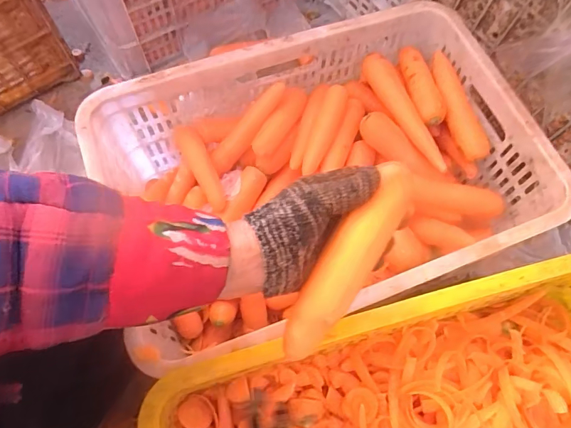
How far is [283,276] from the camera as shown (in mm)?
299

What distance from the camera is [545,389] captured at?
44.6 centimetres

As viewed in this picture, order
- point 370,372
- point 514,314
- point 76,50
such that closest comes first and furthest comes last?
point 370,372 < point 514,314 < point 76,50

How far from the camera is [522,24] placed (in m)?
0.57

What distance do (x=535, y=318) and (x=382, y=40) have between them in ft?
1.45

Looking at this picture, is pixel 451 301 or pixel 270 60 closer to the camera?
pixel 451 301

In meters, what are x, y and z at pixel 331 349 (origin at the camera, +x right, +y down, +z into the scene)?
(0.054, 0.157, 0.475)

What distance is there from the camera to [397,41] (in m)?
0.63

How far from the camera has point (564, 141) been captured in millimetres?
624

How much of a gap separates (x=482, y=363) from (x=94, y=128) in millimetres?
543

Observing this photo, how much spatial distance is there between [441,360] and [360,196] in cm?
26.1

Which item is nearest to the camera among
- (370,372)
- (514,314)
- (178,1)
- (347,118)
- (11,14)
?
(370,372)

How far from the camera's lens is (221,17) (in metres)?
0.86

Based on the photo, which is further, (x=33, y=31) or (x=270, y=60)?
(x=33, y=31)

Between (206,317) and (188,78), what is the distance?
31.6 cm

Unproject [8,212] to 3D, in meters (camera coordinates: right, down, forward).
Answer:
(-0.156, -0.001, 0.236)

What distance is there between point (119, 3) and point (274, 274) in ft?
2.13

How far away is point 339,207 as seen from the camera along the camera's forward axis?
0.30m

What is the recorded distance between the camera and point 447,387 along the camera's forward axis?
0.43 metres

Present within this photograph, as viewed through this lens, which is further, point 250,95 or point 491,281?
point 250,95

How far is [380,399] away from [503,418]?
133mm

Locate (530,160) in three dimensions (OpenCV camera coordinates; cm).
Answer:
(31.1, -6.8, 52.3)

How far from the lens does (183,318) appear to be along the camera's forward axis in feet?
1.78
